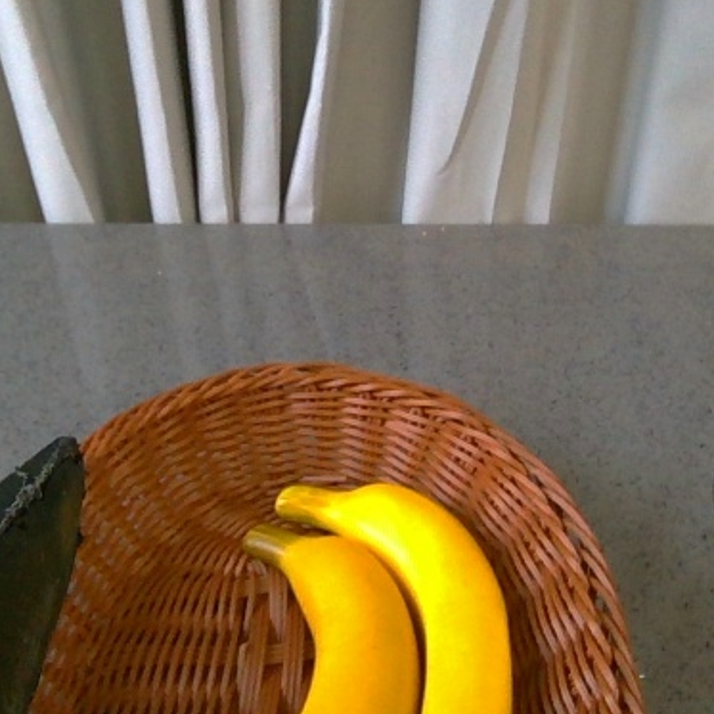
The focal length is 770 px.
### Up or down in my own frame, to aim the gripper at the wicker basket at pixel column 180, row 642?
down

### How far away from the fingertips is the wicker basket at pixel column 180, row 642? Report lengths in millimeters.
261 mm

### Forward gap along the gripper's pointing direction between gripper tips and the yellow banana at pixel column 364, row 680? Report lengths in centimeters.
8.3 cm

